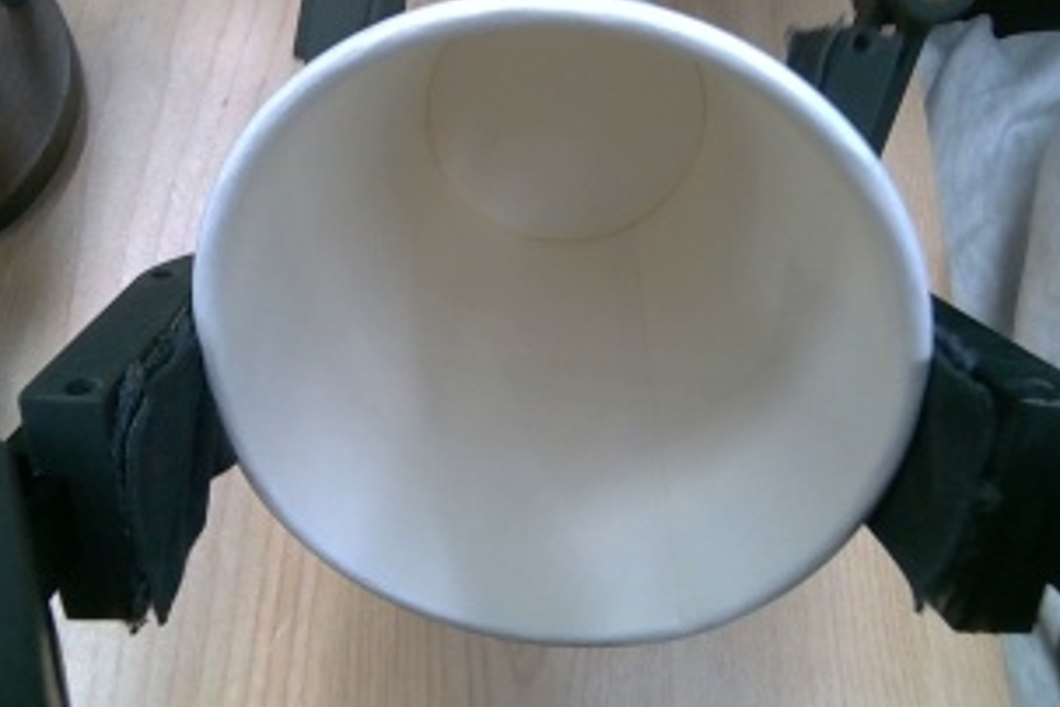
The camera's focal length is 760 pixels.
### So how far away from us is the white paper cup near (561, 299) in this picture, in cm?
13.3 cm

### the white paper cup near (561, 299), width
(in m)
0.071 m

